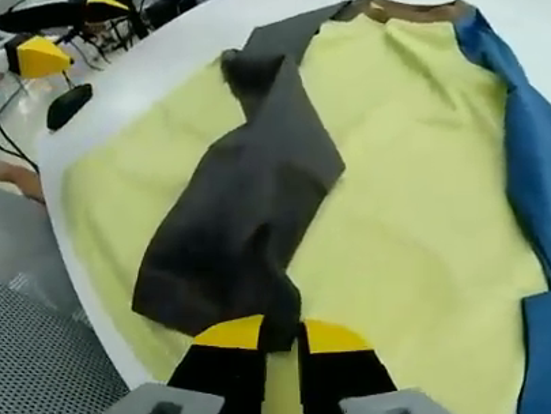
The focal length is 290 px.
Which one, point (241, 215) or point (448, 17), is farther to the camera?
point (448, 17)

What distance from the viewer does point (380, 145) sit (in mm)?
168

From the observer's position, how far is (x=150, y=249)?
13.7cm

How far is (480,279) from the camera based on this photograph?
10.9 centimetres

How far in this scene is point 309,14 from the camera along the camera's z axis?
0.279 metres

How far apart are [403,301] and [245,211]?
0.087m

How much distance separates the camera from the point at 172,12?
2.004 meters

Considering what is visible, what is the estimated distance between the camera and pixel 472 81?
17.0 centimetres

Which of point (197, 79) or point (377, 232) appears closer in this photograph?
point (377, 232)

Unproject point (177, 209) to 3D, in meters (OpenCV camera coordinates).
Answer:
(-0.051, 0.002, 0.146)

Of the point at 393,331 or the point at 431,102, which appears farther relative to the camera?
the point at 431,102

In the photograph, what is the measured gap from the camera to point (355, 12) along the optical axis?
28.1cm

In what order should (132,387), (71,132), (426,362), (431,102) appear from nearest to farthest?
(426,362) → (132,387) → (431,102) → (71,132)

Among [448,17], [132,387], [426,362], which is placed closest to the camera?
[426,362]

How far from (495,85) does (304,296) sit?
8.07 inches

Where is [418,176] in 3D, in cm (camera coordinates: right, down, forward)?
(8.2, -1.6, 15.0)

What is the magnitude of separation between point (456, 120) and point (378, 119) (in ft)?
0.184

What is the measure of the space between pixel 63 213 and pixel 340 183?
24.9cm

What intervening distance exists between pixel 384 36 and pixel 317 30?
0.227 feet

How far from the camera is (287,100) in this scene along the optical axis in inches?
6.17

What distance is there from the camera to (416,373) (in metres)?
0.096

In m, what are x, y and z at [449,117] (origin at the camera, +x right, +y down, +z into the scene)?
(0.120, -0.059, 0.164)

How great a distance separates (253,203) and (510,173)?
14.7 cm
